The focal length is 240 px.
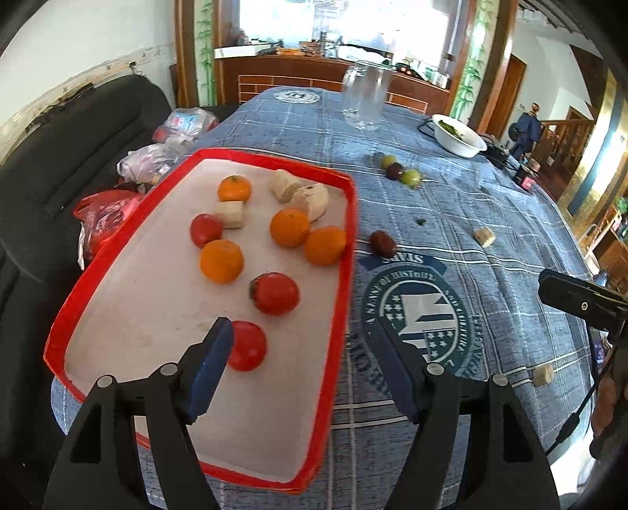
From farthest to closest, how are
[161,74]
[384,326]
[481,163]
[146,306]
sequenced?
[161,74] > [481,163] > [146,306] > [384,326]

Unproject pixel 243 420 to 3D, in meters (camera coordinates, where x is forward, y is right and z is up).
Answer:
(0.125, -0.037, -0.104)

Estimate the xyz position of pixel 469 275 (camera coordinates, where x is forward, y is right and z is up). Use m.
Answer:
(0.225, 0.189, -0.021)

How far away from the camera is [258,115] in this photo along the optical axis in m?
0.428

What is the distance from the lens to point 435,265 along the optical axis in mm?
230

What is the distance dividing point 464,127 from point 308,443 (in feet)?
2.292

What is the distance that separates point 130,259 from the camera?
0.598 ft

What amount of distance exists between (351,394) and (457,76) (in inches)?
54.94

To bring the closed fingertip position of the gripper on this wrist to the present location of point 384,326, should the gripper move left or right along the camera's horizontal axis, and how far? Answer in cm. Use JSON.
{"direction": "right", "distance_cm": 3.6}

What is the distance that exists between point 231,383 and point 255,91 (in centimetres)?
131.4

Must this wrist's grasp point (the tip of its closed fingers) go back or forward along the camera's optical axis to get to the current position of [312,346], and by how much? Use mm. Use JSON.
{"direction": "forward", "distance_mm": 34}

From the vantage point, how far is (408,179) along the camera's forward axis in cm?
31.6

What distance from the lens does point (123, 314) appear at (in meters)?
0.151

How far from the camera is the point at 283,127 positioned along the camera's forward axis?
0.406 meters

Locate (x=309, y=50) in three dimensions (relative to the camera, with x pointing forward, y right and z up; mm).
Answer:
(872, 36, 1024)

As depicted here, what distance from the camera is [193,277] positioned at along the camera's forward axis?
186 mm

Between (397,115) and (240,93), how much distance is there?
3.006ft

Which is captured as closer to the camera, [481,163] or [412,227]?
[412,227]

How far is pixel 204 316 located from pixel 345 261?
0.120 metres

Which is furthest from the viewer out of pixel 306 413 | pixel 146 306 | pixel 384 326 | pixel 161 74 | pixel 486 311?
pixel 161 74

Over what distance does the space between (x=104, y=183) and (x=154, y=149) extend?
245 mm

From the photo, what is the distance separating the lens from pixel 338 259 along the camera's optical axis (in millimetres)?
202

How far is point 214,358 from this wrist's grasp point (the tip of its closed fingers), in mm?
58

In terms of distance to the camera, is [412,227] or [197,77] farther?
[197,77]

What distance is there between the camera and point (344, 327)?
0.150 metres

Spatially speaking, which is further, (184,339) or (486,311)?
(486,311)

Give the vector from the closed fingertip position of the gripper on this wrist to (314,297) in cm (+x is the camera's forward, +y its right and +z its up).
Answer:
(6.0, 1.0, 0.3)
